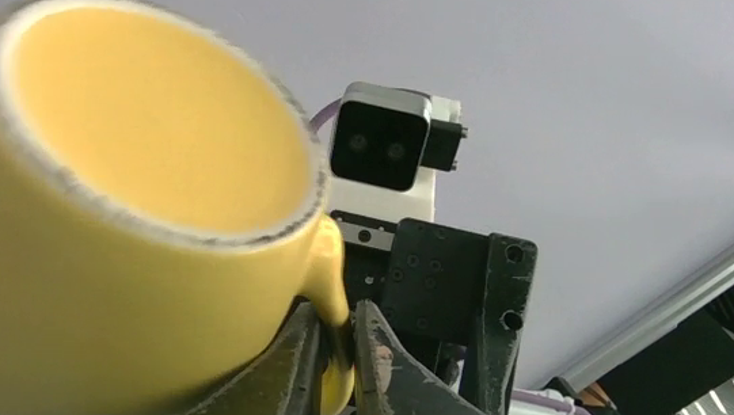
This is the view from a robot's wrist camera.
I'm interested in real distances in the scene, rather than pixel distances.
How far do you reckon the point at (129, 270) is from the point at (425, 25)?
~25.3 inches.
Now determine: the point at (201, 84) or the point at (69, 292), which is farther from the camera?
The point at (201, 84).
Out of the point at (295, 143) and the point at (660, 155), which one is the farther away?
The point at (660, 155).
